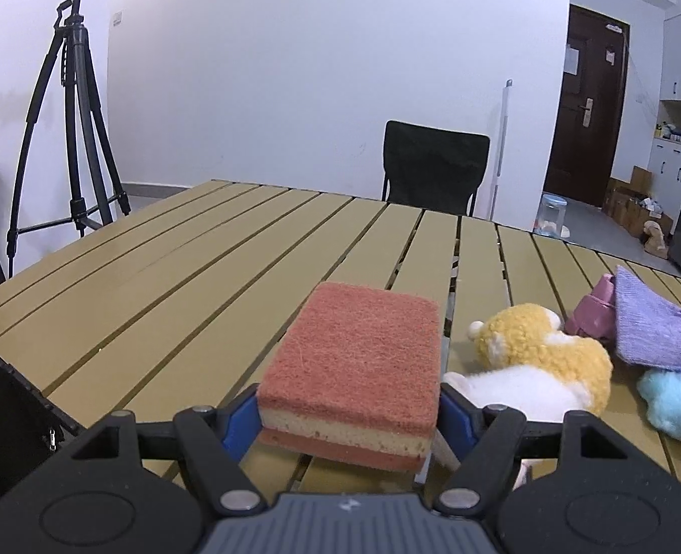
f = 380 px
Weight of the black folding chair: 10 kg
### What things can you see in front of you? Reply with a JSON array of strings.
["sponge", "slatted table", "yellow and white plush toy", "purple cloth", "black chair", "black tripod", "brown door"]

### For this image, determine the depth of pixel (565, 34). Answer in inches. Answer in a sentence.
From where the picture was taken, pixel (565, 34) is about 46.6 in away.

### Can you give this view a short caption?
Gripper holding a sponge over a slatted table

### Which has the lower depth value, the orange sponge at (358, 365) or the slatted table at (178, 265)? Answer in a sentence.
Of the orange sponge at (358, 365) and the slatted table at (178, 265), the camera is closer to the orange sponge.

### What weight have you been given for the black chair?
10 kg

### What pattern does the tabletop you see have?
It is made of parallel tan slats with narrow dark gaps between them.

### Is pixel (65, 234) in excess of 10 in from the lens?
Yes

### Compare pixel (308, 195) with pixel (568, 146): which one is closer to the camera? Answer in a sentence.
Of pixel (308, 195) and pixel (568, 146), the camera is closer to pixel (308, 195).

